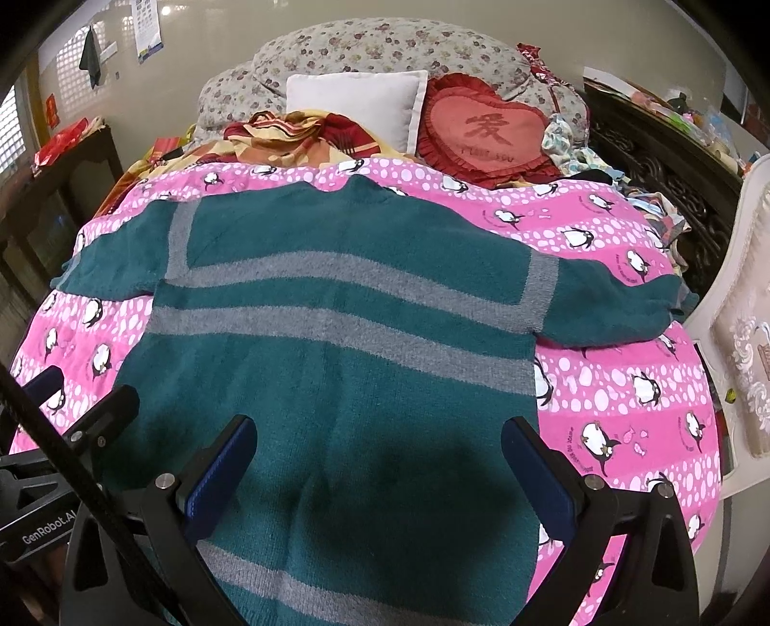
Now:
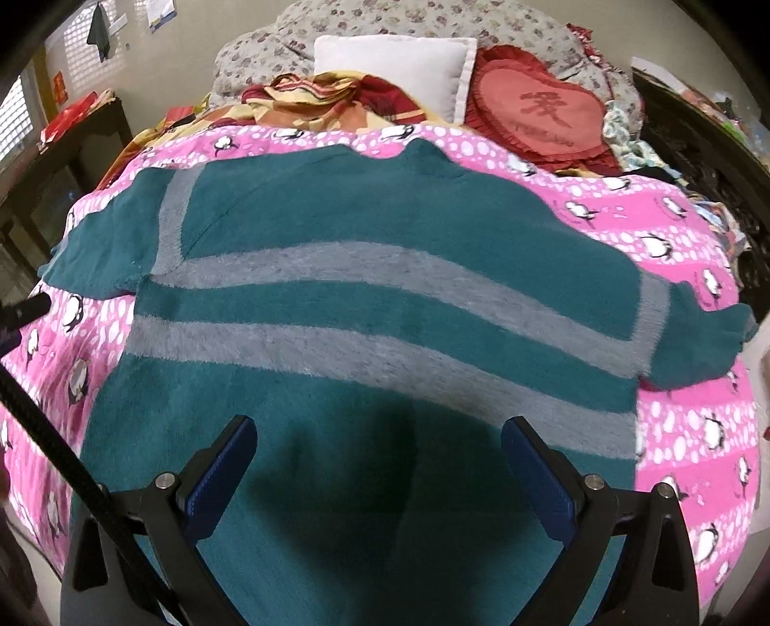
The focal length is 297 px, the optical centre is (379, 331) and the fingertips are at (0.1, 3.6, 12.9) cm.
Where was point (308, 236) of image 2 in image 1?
[277, 249]
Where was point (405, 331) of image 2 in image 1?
[336, 305]
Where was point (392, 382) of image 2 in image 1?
[327, 336]
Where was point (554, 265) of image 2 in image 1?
[447, 255]
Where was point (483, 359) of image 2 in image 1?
[390, 320]
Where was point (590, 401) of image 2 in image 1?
[480, 349]
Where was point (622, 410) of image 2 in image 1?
[514, 357]
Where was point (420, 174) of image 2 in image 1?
[354, 201]
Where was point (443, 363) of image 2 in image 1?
[361, 323]
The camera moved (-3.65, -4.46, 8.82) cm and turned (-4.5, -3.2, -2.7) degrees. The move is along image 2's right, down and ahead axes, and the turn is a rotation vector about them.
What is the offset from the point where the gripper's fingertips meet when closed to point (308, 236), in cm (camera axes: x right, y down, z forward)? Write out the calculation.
Same point in image 1: (277, 249)
Lens distortion: too large to triangulate
Depth by eye ≈ 19.3 cm
Right of the camera ≈ -4.9 cm
Down from the camera ≈ -6.6 cm
From the fingertips = (right, down, depth) − fingertips = (-4.9, -6.6, 19.3) − (0.1, 3.6, 12.9) = (-5.0, -10.2, 6.4) cm
Is that point where the fingertips would close? no
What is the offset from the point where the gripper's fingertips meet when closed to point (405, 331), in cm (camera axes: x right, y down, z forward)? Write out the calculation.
Same point in image 1: (336, 305)
Lens distortion: small
With the camera's turn undone = (336, 305) rotated by (4.5, 3.2, 2.7) degrees = (354, 280)
Disparity in x = 354 − 405 = -51 px
Pixels from centre = 354 − 379 = -25 px
Depth = (focal length × move right − pixels from centre × move ahead) / disparity = (297 × (-3.65) − (-25) × 8.82) / (-51) = (-1084.05 − (-220.5)) / (-51) = -863.55 / (-51) = 16.9 cm
Right of the camera = (x − centre x) × depth / focal length = (405 − 379) × 16.9 / 297 = 1.5 cm
Down from the camera = (y − centre y) × depth / focal length = (331 − 331) × 16.9 / 297 = 0.0 cm
From the fingertips = (right, down, depth) − fingertips = (1.5, 0.0, 16.9) − (0.1, 3.6, 12.9) = (1.4, -3.6, 4.0) cm
Is that point where the fingertips would close? no
